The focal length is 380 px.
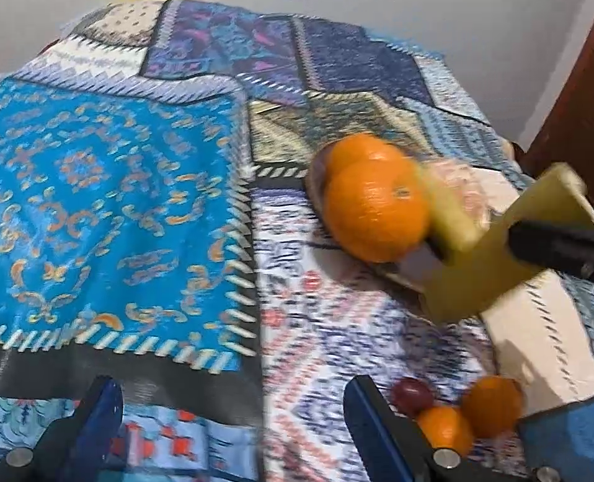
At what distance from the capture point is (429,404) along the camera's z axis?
186 mm

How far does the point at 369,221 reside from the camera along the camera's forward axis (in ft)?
0.672

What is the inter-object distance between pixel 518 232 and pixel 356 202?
9.3 cm

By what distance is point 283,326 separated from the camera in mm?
208

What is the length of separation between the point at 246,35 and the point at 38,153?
0.374 metres

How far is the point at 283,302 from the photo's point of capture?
218mm

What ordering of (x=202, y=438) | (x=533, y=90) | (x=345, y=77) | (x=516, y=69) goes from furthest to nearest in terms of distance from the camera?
(x=533, y=90) > (x=516, y=69) > (x=345, y=77) > (x=202, y=438)

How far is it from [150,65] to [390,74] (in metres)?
0.338

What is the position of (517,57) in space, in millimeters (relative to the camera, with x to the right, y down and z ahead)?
(1175, -964, 1575)

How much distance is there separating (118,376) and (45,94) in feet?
0.891

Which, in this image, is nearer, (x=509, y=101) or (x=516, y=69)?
(x=516, y=69)

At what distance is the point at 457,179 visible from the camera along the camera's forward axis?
1.093 ft

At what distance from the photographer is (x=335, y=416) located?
180 mm

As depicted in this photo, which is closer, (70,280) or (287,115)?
(70,280)

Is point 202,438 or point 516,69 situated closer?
point 202,438

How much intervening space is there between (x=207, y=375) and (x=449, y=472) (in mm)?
135

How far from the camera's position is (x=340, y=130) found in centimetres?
39.5

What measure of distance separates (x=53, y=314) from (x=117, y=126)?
0.171 m

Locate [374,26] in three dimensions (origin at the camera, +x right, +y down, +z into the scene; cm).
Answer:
(33.3, -84.8, 132.1)

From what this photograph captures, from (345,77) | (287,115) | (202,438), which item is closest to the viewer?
(202,438)

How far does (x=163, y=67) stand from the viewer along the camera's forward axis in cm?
36.5

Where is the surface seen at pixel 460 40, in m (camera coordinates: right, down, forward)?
(0.769, -0.913, 1.448)

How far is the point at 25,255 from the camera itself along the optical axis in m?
0.179
